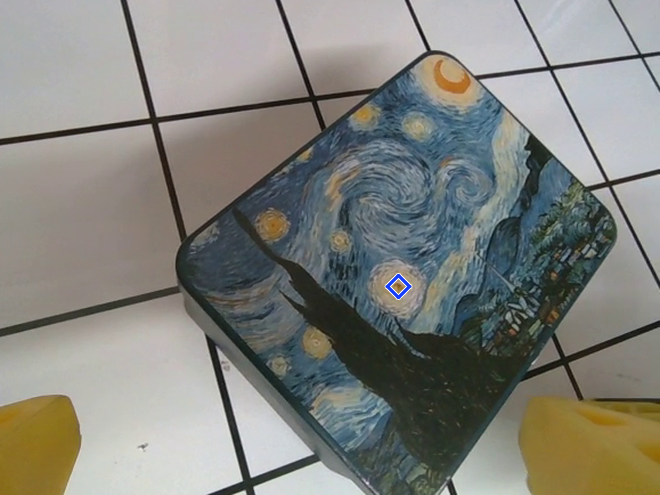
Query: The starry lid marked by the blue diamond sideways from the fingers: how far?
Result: Laterally, the starry lid marked by the blue diamond lies away from the gripper tips by 0.039m right.
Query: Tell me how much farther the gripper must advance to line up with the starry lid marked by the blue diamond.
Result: For the fingertips to be even with the starry lid marked by the blue diamond, the arm must advance 0.084m.
